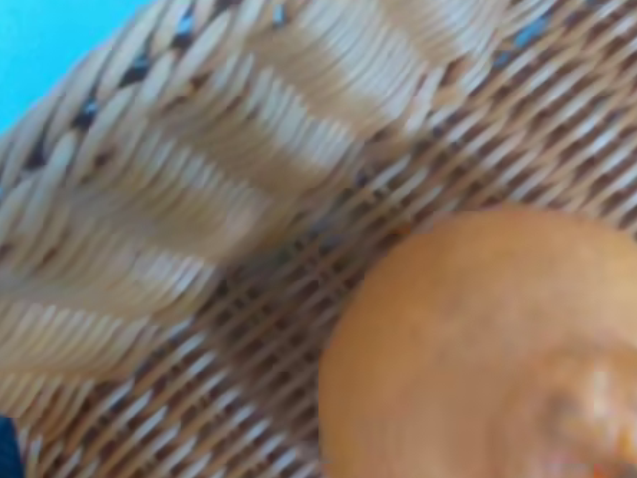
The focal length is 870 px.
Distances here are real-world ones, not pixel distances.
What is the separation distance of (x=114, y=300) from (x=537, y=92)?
109mm

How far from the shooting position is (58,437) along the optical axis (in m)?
0.218

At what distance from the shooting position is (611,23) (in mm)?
206

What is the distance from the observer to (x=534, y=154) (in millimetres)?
209

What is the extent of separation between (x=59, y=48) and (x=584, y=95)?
0.447ft

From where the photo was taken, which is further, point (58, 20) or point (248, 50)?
point (58, 20)

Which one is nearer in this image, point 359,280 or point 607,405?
point 607,405

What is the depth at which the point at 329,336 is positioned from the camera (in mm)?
214

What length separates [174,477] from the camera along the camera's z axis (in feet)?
0.714

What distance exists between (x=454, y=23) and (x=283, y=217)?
0.192 ft

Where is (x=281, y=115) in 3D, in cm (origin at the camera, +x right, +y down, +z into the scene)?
(-0.7, -2.4, 16.7)

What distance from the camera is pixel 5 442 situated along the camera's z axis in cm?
10.9

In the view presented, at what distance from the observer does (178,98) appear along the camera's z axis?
0.142m

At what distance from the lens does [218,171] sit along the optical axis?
17.0 centimetres

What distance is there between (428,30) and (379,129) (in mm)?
30

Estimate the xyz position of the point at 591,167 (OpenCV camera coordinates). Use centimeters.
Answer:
(6.5, -1.7, 20.9)

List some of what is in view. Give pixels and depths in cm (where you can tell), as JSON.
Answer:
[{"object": "orange", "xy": [520, 399]}, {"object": "basket wall", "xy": [147, 170], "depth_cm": 15.4}]

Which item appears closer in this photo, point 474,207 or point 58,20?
point 474,207
